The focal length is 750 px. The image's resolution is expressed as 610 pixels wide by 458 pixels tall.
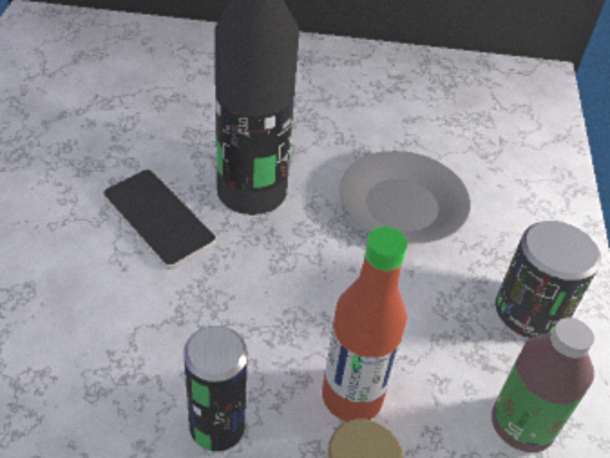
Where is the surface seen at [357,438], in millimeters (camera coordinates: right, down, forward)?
(39, 161, 598)

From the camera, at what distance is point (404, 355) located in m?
0.79

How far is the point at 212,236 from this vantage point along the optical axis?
869 millimetres

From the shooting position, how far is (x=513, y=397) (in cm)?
70.1

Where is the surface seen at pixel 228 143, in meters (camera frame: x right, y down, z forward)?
(-0.085, -0.095, 0.831)

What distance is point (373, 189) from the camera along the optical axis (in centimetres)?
94.5

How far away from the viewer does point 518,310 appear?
0.80 metres

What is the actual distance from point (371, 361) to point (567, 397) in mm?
161

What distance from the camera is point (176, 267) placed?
0.84 metres

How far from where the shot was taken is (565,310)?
78.0cm

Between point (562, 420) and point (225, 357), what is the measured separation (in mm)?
303

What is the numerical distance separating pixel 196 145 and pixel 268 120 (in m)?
0.21

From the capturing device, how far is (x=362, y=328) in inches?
24.87

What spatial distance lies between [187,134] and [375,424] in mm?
521
